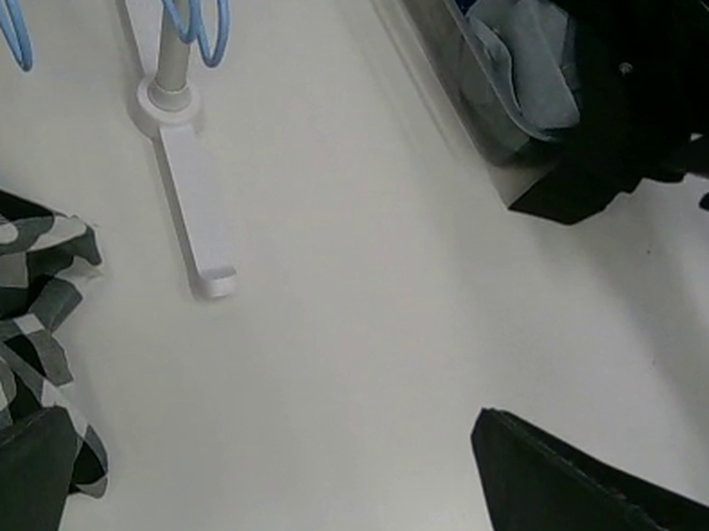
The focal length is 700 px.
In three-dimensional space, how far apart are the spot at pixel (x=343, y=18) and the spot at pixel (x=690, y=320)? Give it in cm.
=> Approximately 45.9 cm.
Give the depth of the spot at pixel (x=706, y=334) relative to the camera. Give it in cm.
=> That's 71.0 cm.
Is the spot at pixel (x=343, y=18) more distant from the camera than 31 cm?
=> Yes
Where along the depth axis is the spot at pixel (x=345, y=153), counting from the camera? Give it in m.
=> Looks like 0.666 m.
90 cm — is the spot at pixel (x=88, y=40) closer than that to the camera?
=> Yes
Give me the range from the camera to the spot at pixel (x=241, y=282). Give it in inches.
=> Estimated at 22.3 in.
